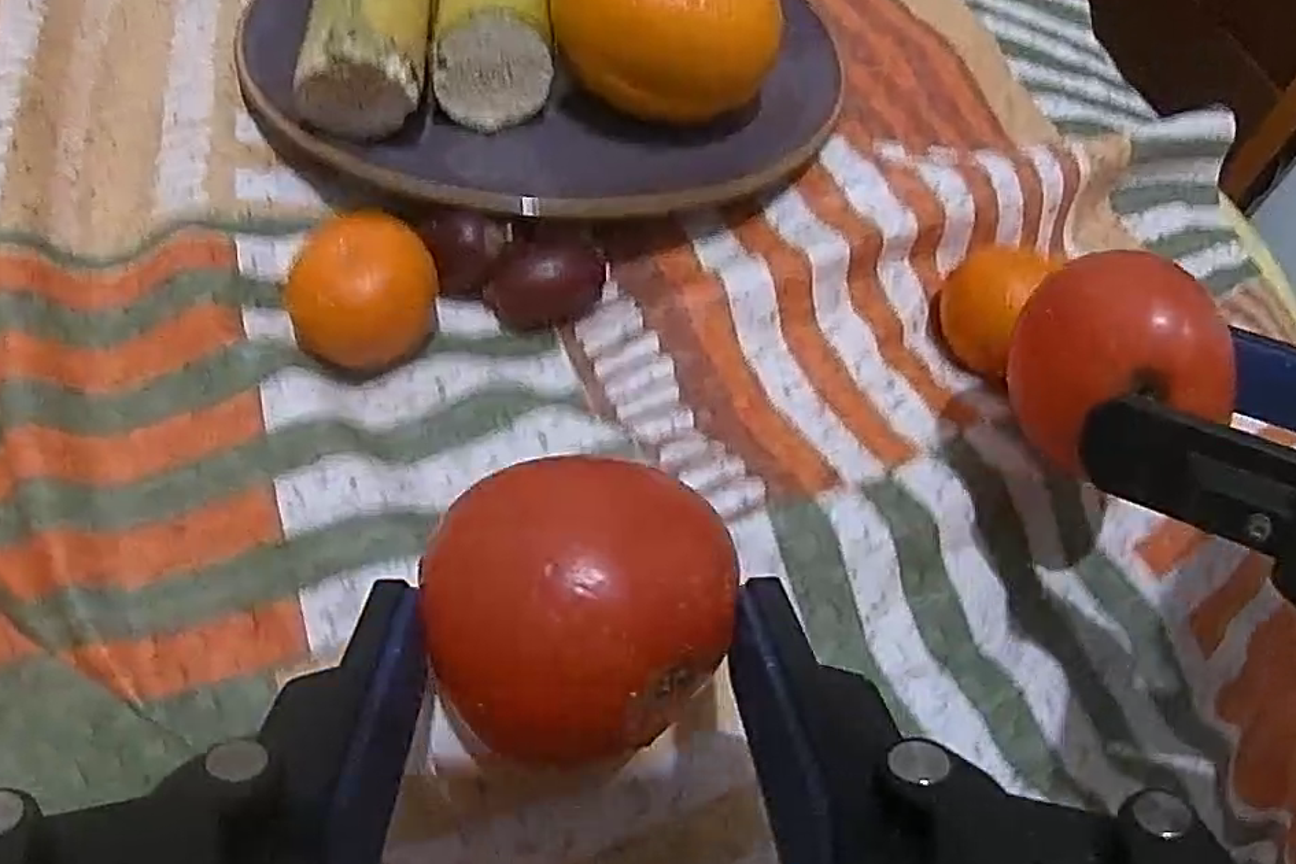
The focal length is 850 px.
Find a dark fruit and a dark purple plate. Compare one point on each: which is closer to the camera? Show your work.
Dark fruit: at (553, 279), depth ≈ 19.8 cm
Dark purple plate: at (576, 161), depth ≈ 22.7 cm
Comparison: 19.8 < 22.7
Closer: dark fruit
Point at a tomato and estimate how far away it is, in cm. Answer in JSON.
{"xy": [1117, 322], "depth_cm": 13.1}
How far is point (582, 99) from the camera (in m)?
0.244
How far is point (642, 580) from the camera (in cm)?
10.4
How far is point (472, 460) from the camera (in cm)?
17.4
